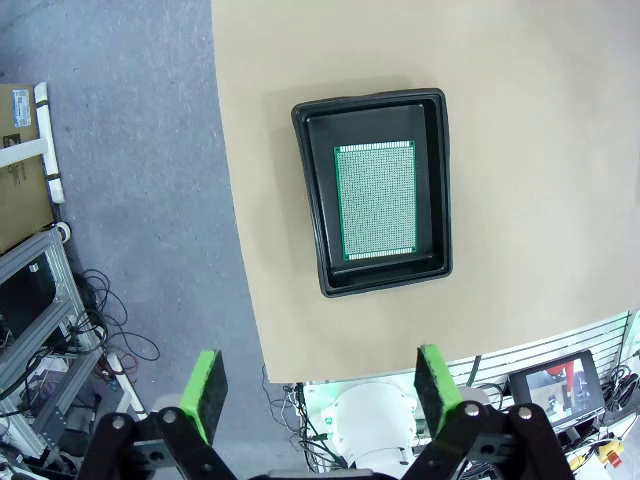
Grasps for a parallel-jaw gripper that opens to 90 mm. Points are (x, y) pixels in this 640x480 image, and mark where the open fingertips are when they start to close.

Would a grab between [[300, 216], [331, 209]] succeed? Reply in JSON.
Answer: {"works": true}

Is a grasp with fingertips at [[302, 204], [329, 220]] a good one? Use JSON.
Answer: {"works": false, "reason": "off_balance"}

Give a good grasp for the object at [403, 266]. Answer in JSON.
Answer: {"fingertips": [[289, 210], [340, 193]]}

